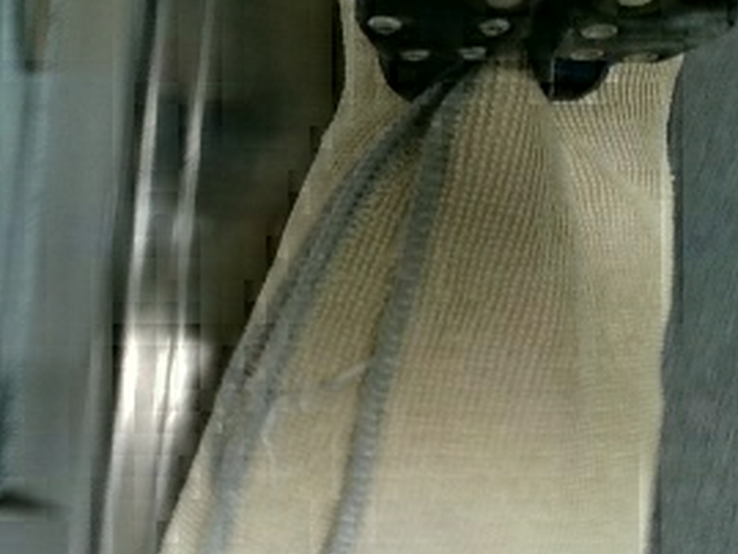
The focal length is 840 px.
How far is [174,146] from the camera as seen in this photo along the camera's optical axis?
193 millimetres

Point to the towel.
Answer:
(484, 363)

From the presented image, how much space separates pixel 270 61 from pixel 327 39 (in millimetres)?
15

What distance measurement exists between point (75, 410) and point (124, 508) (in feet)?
0.08

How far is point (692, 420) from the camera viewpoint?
15.59 inches

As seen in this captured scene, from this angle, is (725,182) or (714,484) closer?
(714,484)

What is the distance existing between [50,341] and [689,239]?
1.146ft

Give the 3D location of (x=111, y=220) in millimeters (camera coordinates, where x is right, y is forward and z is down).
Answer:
(-59, 190, -13)

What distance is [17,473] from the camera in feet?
0.61

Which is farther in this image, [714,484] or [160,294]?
[714,484]

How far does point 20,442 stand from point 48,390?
0.044 feet

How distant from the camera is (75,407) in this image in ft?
0.61

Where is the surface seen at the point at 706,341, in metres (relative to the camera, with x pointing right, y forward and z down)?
(0.157, 0.409, 0.030)

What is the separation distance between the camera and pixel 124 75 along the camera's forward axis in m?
0.19

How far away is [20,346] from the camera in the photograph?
0.620 ft

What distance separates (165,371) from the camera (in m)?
0.19

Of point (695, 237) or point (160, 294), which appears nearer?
point (160, 294)

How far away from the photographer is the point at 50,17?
19.6 cm
